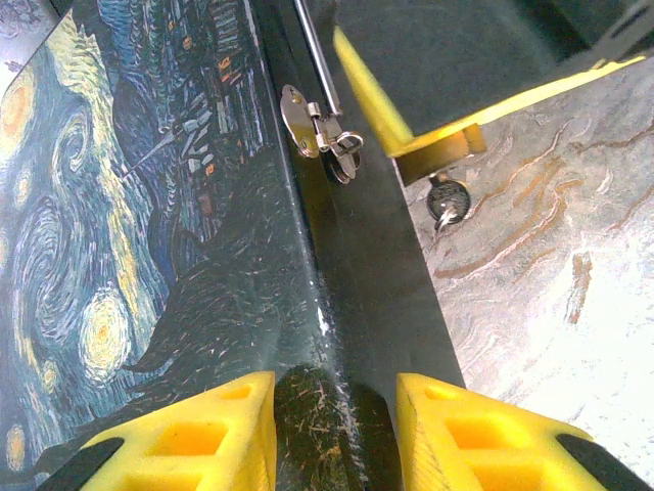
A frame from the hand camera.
- pixel <608, 105> camera range: 131 mm
- pixel <287, 390> compared to pixel <139, 296>, nearer: pixel <287, 390>
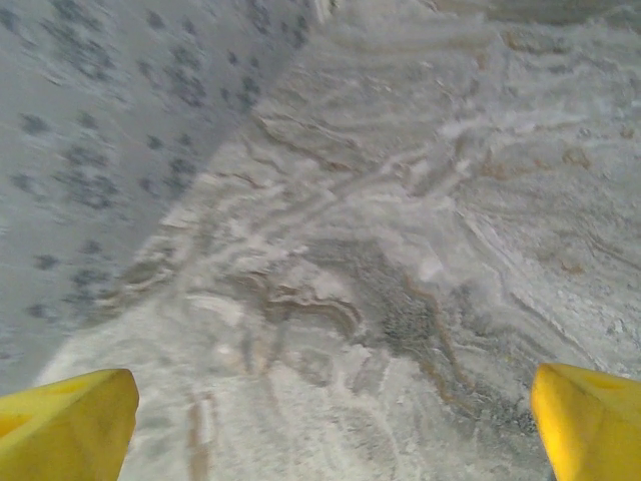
- pixel <548, 301> camera range: 177 mm
- pixel <387, 282> compared to pixel <429, 187>, nearer: pixel <387, 282>
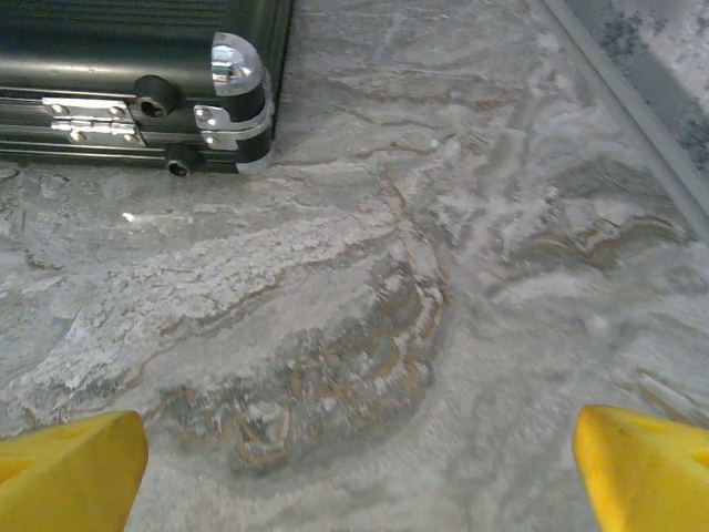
- pixel <648, 435> camera range: 75 mm
- pixel <542, 347> compared to pixel <358, 502>, nearer: pixel <358, 502>
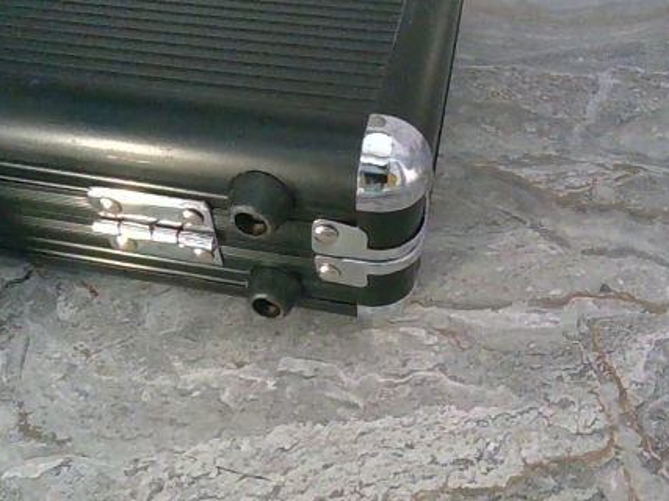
- pixel <146, 237> camera range: 159 mm
